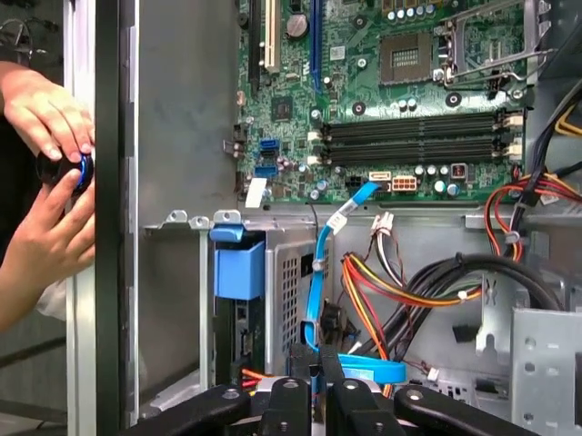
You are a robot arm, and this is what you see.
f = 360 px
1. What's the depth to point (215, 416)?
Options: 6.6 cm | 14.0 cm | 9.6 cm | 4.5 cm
9.6 cm
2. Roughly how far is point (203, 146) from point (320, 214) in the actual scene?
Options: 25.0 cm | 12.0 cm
12.0 cm
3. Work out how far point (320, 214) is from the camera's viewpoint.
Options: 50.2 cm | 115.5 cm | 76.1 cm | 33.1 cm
33.1 cm
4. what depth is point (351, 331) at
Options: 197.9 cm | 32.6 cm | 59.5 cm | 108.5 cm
32.6 cm
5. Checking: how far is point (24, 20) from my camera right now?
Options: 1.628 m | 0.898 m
1.628 m
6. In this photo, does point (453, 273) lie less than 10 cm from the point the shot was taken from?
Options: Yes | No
No
